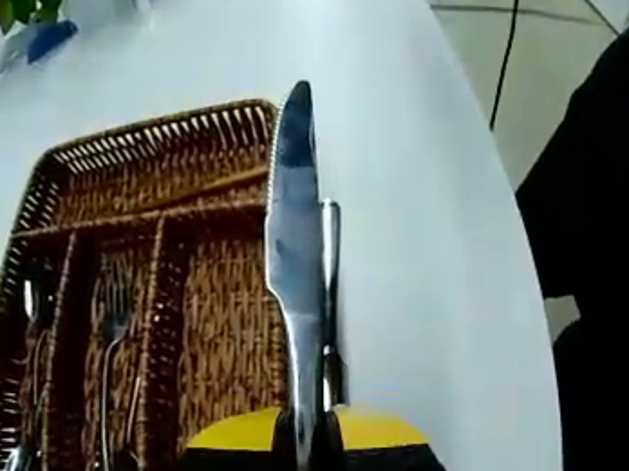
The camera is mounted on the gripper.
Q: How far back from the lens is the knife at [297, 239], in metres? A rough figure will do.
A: roughly 0.13 m
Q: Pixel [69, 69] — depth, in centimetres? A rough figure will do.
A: roughly 48 cm
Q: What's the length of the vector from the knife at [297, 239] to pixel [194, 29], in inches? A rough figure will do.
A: roughly 18 in
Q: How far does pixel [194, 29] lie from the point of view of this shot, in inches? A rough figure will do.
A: roughly 18 in
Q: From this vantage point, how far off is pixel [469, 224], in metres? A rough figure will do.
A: roughly 0.27 m
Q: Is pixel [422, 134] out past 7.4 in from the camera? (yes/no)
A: yes
